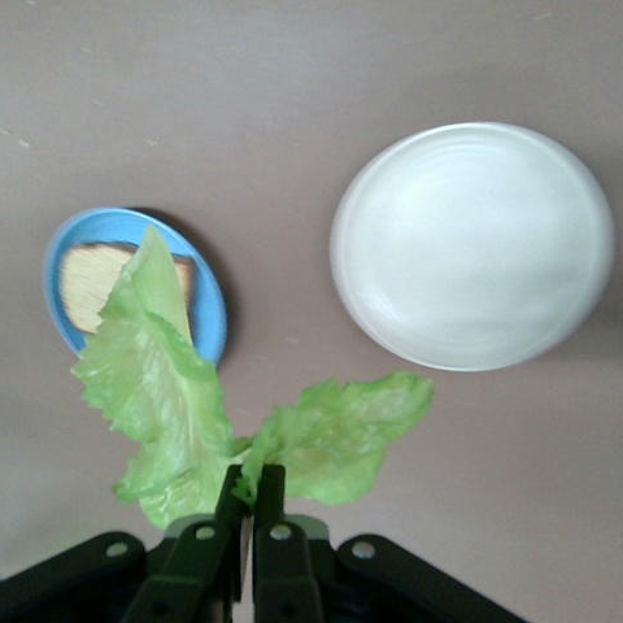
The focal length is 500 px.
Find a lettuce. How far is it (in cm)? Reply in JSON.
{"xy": [142, 370], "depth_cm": 15.4}
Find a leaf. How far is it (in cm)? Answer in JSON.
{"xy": [330, 440], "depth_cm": 15.7}
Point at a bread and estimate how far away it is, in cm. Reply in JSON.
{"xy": [90, 266], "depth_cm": 48.9}
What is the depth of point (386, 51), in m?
0.370
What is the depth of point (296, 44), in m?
0.386
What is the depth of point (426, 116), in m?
0.380
